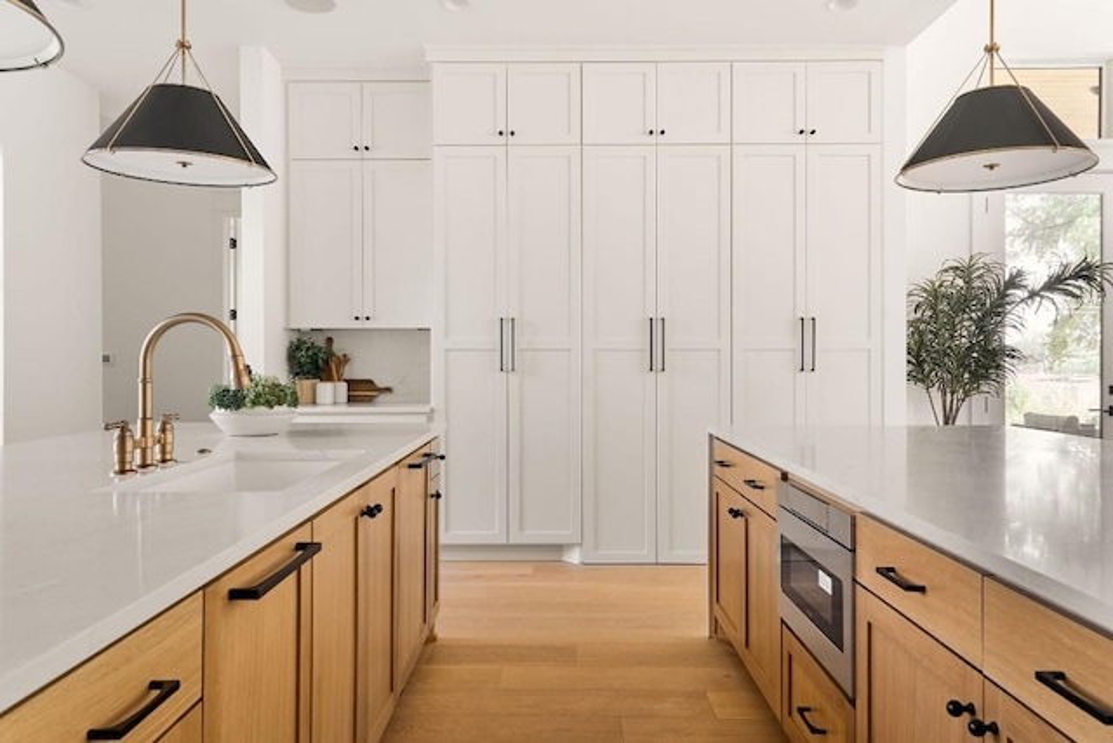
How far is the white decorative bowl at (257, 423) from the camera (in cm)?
227.0
